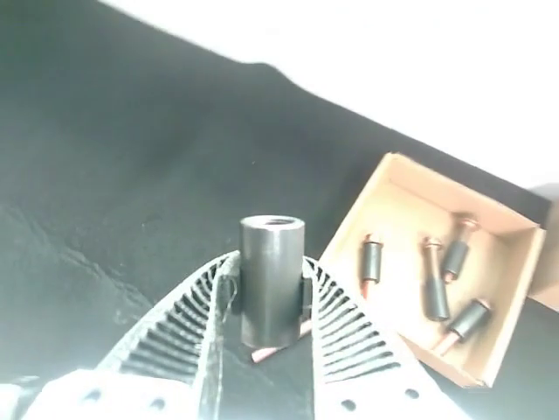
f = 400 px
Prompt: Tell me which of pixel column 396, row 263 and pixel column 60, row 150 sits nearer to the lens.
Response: pixel column 396, row 263

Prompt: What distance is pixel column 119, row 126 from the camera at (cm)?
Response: approximately 45.3 cm

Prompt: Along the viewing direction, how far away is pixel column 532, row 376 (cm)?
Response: approximately 32.9 cm

